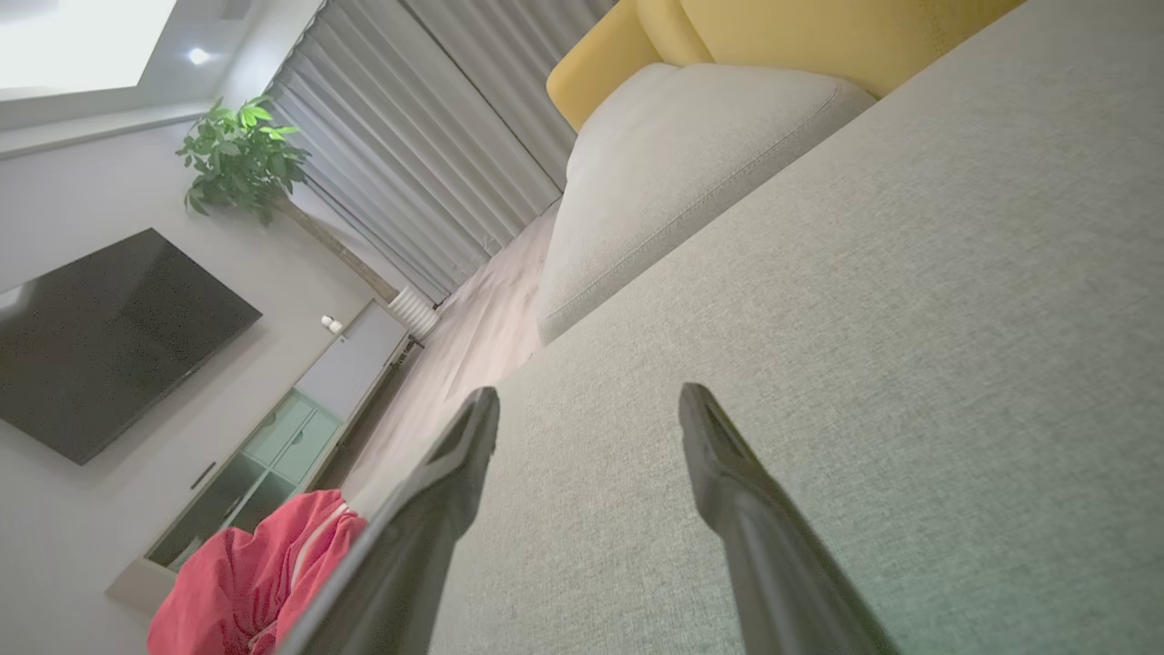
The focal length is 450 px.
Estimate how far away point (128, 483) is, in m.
1.845
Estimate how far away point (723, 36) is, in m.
1.078
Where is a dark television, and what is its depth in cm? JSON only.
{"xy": [100, 336], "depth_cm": 194.6}
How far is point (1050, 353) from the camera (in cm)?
14.4
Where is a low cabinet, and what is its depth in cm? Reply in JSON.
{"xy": [301, 410], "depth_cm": 226.3}
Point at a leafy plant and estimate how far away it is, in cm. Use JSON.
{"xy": [240, 158], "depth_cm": 279.8}
